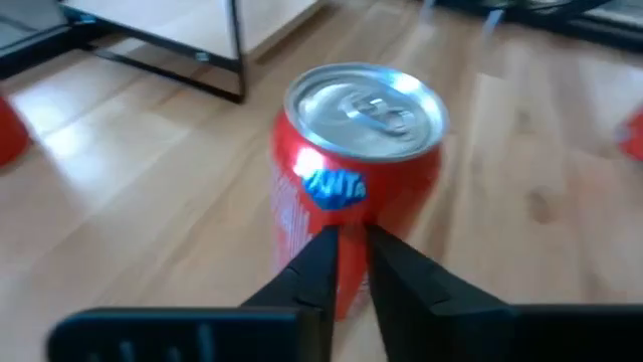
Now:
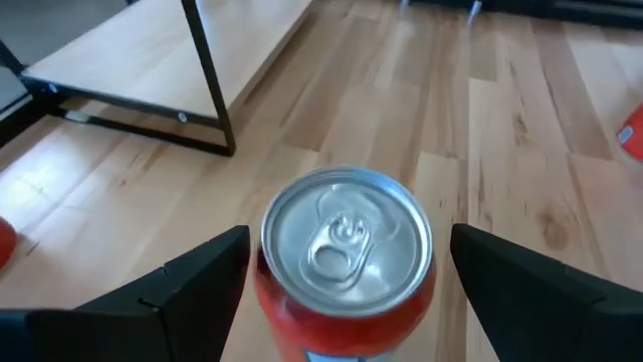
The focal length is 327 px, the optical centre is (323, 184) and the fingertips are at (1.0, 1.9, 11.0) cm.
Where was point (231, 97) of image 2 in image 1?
[252, 43]
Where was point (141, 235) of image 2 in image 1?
[145, 156]
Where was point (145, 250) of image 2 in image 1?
[145, 171]
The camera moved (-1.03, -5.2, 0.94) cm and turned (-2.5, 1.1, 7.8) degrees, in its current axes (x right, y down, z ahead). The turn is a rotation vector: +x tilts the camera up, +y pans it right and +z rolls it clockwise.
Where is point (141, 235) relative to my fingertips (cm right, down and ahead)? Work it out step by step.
In image 1: (145, 156)
Lens distortion: small
Corrected for the turn = (145, 156) rotated by (2.5, -1.1, -7.8) degrees = (133, 166)
Disparity in y = 166 − 235 = -69 px
Pixels from centre = 166 − 184 = -18 px
Depth = (focal length × move down − pixels from centre × move ahead) / disparity = (327 × (-5.2) − (-18) × 0.94) / (-69) = (-1700.4 − (-16.92)) / (-69) = -1683.48 / (-69) = 24.4 cm
Right of the camera ≈ -13.8 cm
Down from the camera ≈ 3.9 cm
Offset = (right, down, depth) − fingertips = (-13.8, 3.9, 24.4) − (1.0, 1.9, 11.0) = (-14.8, 2.0, 13.4) cm
Between the fingers? no
